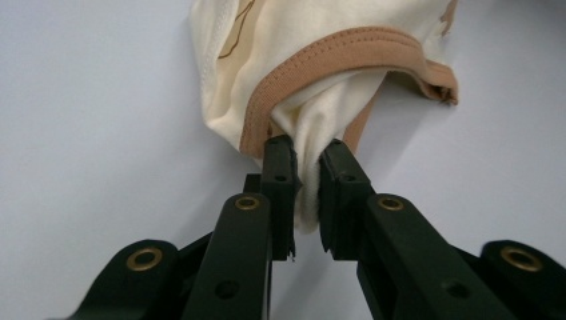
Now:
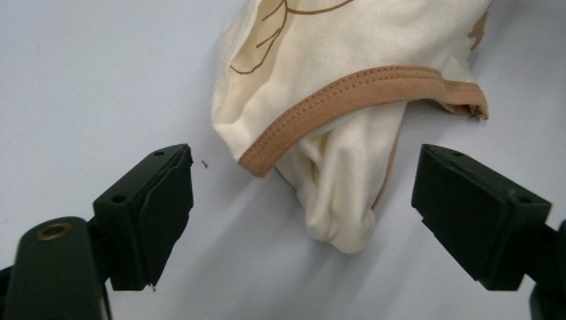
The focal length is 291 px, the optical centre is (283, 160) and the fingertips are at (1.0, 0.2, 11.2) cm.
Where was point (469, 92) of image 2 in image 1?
[443, 74]
